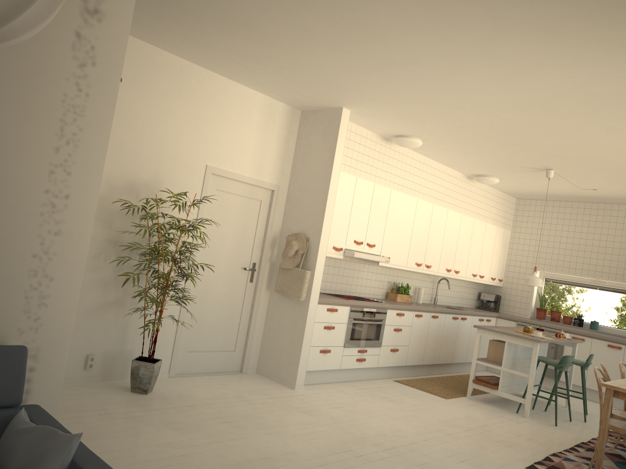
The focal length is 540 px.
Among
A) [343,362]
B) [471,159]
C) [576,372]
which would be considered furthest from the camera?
[576,372]

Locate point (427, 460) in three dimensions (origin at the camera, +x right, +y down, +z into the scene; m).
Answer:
(0.85, 1.71, 4.02)

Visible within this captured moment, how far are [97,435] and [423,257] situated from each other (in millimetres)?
4973

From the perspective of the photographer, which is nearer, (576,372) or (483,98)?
(483,98)

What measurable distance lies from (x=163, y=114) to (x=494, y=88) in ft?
9.18

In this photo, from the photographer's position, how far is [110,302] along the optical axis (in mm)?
4594

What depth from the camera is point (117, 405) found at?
4.07 meters

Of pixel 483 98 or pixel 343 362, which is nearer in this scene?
pixel 483 98

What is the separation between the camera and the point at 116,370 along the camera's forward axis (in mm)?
4685

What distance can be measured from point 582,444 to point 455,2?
14.0 ft

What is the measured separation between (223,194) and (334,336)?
1.93 meters

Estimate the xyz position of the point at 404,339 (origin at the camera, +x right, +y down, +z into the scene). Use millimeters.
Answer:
(1150, 1377, 6819)

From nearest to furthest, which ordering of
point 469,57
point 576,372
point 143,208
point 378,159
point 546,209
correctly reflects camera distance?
point 469,57 → point 143,208 → point 378,159 → point 576,372 → point 546,209

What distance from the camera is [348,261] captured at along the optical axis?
6775 millimetres

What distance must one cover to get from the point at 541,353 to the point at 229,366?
4.04 meters

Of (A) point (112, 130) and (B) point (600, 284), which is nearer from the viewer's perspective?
(A) point (112, 130)

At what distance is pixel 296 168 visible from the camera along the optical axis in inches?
231

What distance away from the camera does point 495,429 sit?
5.21 metres

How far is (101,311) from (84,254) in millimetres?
2091

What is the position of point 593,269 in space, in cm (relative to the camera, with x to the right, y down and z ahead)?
(430, 59, 829)

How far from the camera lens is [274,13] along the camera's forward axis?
3611 mm

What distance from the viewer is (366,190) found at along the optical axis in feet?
20.9

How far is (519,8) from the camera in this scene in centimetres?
301
